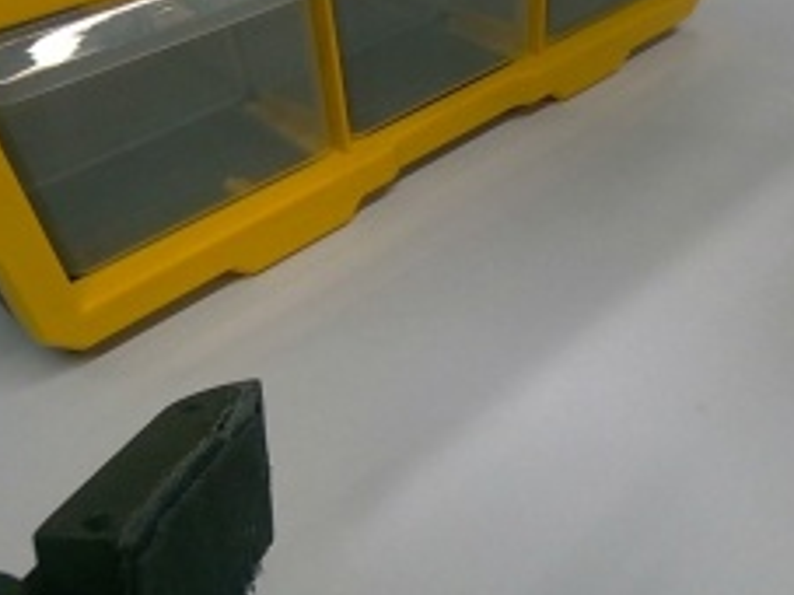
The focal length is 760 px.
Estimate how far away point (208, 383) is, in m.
0.26
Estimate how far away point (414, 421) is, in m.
0.25
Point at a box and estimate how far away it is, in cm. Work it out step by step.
Pixel: (152, 99)
Endpoints: (15, 163), (308, 14)
Size in pixels = sqrt((308 - 15)**2 + (163 - 14)**2) = 329 px
Real size ~ 11.0 cm
Depth = focal length * real size / size in pixels = 760 * 11.0 / 329 = 25.4 cm
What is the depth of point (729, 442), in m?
0.25
